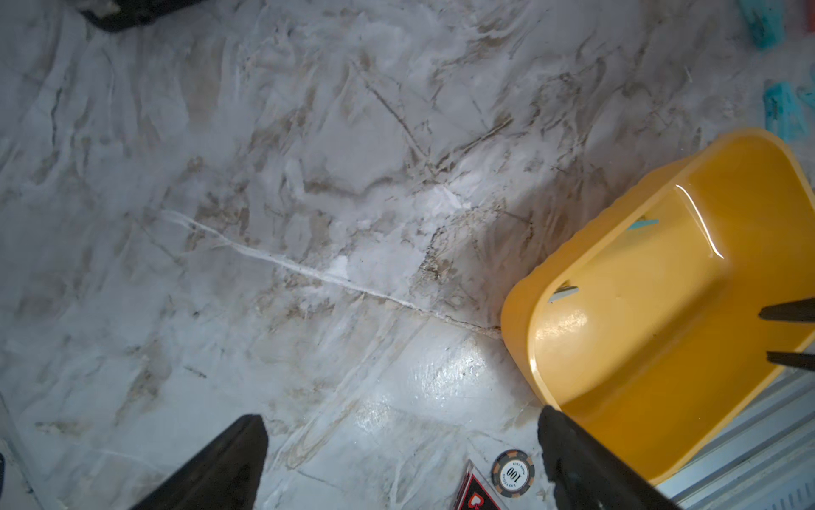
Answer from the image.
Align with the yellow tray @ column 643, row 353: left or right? right
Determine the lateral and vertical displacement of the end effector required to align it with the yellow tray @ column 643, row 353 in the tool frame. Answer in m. right by 0.225m / down by 0.102m
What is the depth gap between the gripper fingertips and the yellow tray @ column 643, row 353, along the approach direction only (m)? 0.141m
